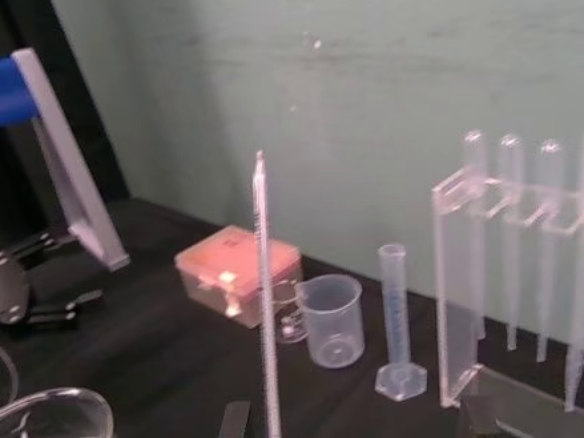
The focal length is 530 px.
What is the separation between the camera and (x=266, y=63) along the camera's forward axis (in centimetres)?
95.2

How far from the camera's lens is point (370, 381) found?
17.53 inches

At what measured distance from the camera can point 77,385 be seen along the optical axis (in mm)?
512

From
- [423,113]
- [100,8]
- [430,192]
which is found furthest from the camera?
[100,8]

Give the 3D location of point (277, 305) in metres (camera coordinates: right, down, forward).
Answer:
(-0.013, 0.083, 0.502)

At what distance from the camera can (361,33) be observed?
77.6 centimetres

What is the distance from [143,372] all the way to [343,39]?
56.1 cm

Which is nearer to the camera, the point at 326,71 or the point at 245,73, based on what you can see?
the point at 326,71

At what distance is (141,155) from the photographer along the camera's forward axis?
148.0 centimetres

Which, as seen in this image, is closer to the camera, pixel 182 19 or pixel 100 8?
pixel 182 19

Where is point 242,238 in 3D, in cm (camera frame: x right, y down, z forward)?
(-5.5, 2.3, 60.1)

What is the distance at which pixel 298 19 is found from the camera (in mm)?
852

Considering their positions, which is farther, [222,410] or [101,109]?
[101,109]

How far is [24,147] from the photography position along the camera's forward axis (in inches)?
38.79

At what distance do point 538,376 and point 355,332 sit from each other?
15.4 cm

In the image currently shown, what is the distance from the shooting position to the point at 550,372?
41.2 centimetres

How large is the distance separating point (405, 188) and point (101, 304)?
1.722ft

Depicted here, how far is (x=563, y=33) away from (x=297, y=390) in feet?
1.59

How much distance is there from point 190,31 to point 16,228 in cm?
56.2

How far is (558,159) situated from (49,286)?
0.64 metres

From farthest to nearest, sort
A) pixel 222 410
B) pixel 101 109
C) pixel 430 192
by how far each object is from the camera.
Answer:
pixel 101 109 → pixel 430 192 → pixel 222 410

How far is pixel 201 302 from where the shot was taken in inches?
23.55

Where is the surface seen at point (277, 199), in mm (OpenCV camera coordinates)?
(-29, -42, 1117)
